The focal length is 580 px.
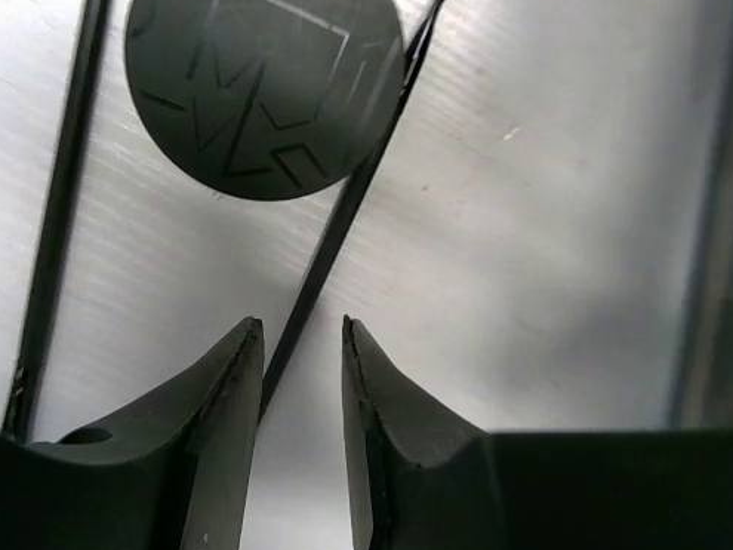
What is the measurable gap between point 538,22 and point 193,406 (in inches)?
5.29

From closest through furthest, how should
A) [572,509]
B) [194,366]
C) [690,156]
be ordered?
[572,509]
[194,366]
[690,156]

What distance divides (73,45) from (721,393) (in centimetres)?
20.4

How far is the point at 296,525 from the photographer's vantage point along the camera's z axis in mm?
199

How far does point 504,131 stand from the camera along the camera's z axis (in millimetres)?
166

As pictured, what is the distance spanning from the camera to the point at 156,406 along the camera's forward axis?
86mm

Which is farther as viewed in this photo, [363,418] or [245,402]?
[245,402]

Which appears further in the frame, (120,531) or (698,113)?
(698,113)

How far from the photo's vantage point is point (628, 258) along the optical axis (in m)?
0.185

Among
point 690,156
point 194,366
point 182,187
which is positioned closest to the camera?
point 194,366

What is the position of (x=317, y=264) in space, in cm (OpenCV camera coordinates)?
(-1.5, -0.3, 17.0)

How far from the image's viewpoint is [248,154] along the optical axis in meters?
0.131

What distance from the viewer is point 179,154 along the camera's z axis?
12.9cm

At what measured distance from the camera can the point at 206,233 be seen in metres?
0.162

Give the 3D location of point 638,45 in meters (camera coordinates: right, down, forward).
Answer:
(0.075, -0.064, 0.164)

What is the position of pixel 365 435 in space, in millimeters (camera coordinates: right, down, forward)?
(0, 22, 80)

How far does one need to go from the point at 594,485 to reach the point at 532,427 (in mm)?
177

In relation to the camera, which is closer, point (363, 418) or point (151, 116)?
point (363, 418)

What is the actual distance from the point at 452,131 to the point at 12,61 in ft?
0.384

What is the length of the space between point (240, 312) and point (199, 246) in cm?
2.3

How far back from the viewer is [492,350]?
188mm

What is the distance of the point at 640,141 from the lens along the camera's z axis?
6.83 inches

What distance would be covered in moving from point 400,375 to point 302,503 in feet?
0.368
